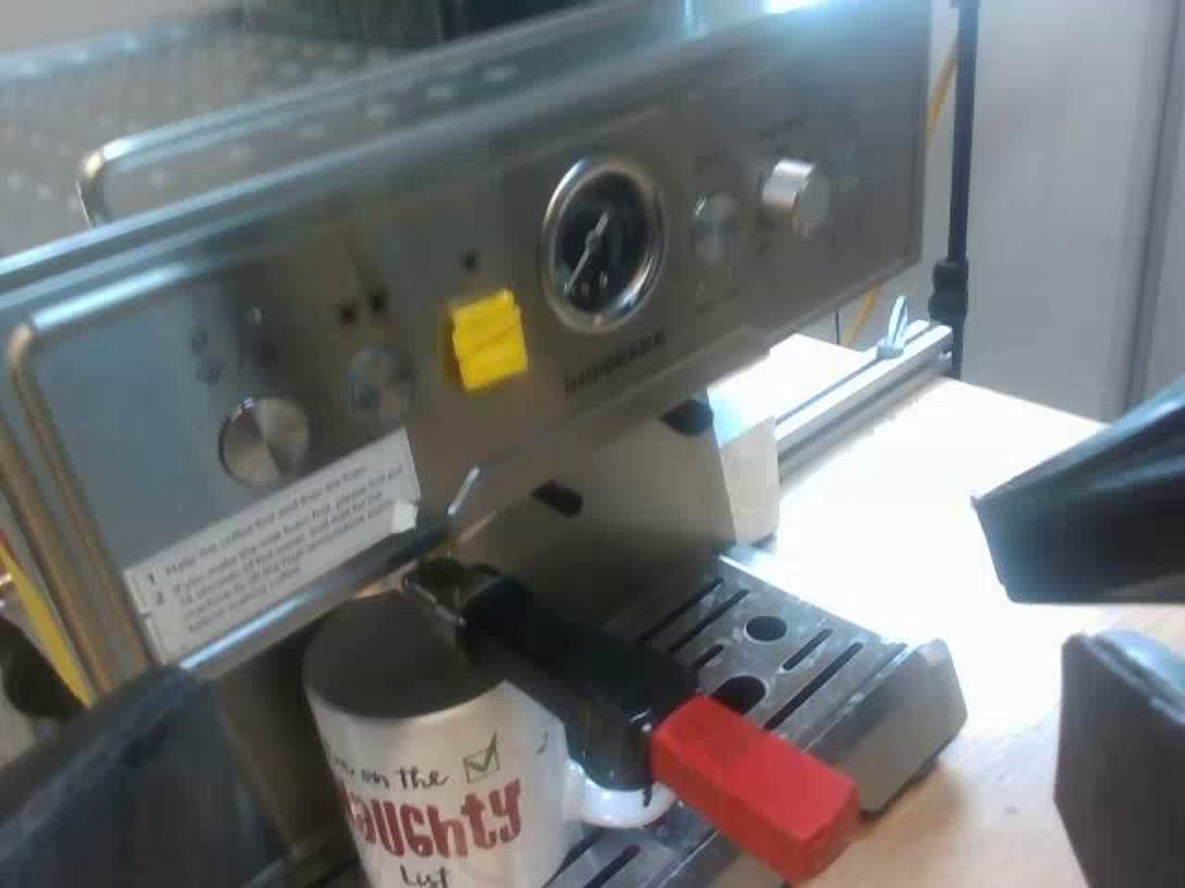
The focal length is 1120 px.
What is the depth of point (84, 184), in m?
0.208
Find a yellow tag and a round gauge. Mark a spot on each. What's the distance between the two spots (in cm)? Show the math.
Yellow tag: pixel (487, 339), depth: about 26.7 cm
Round gauge: pixel (602, 241), depth: about 28.8 cm
Offset across the image: about 3.9 cm
Depth offset = 28.8 - 26.7 = 2.1 cm
Straight-line distance = sqrt(offset across the image^2 + depth offset^2) = sqrt(3.9^2 + 2.1^2) = 4.4 cm
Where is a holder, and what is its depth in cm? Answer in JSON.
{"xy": [556, 648], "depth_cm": 28.7}
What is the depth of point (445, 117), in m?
0.251
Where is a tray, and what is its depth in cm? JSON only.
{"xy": [834, 676], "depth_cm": 46.8}
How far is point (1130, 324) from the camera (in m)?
1.283
